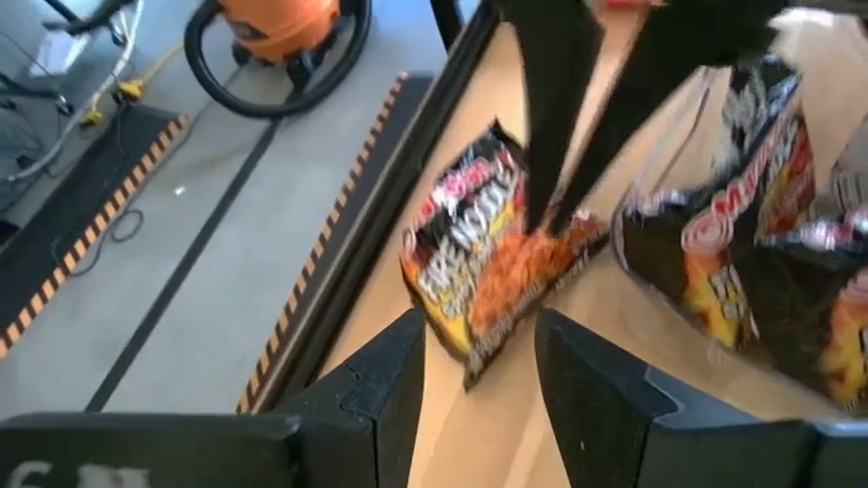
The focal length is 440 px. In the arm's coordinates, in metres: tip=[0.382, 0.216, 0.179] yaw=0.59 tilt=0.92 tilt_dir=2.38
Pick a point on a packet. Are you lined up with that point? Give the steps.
Packet: at (685, 231)
Spot straight below the gripper: (541, 433)
Offset right in the picture ≈ 0.078 m
Offset up in the picture ≈ 0.064 m
Picture right, in the arm's axes = (cos(yaw), sin(yaw)) = (cos(0.59), sin(0.59)) = (0.831, 0.556)
Picture up, in the arm's axes = (-sin(yaw), cos(yaw)) = (-0.556, 0.831)
Move = offset right × picture right + offset up × picture up = 0.078 × (0.831, 0.556) + 0.064 × (-0.556, 0.831) = (0.029, 0.097) m
Target = tip + move = (0.382, 0.216) + (0.029, 0.097) = (0.411, 0.313) m
Distance to move = √(0.029² + 0.097²) = 0.101 m
Lined up (within 0.02 m)? 0.101 ≥ 0.02, so no
